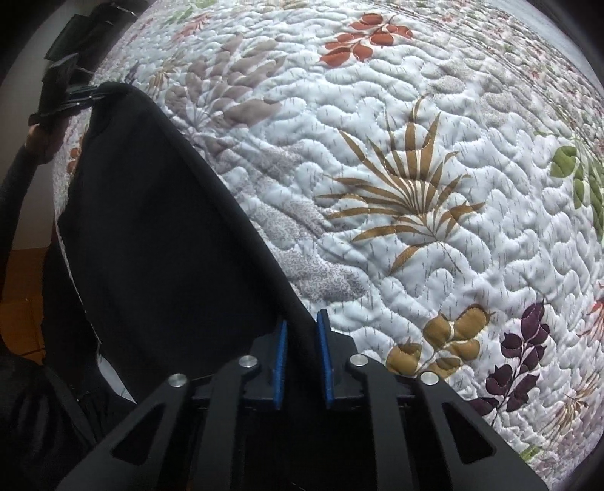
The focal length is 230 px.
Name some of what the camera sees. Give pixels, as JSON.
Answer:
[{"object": "pants", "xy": [159, 227]}]

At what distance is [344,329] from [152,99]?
33.2 centimetres

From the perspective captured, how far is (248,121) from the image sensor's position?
150 mm

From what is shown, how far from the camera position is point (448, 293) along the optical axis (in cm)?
11.4

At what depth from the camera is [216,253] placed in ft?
0.498

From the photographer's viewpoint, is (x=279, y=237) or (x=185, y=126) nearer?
(x=279, y=237)

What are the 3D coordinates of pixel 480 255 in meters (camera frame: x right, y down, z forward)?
(0.104, -0.001, 0.106)

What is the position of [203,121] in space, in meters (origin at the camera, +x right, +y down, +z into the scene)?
(-0.086, -0.120, 0.165)

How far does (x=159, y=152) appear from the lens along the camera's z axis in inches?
6.74

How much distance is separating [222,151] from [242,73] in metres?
0.083

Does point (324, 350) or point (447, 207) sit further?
point (447, 207)

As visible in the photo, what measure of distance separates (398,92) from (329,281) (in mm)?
136

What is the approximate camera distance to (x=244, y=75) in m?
0.152

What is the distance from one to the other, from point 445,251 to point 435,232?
13 millimetres

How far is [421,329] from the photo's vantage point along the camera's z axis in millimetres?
119

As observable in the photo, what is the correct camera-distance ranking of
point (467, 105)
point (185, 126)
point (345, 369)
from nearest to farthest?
point (345, 369)
point (467, 105)
point (185, 126)

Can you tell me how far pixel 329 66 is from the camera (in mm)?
131

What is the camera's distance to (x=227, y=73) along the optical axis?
15.8 centimetres
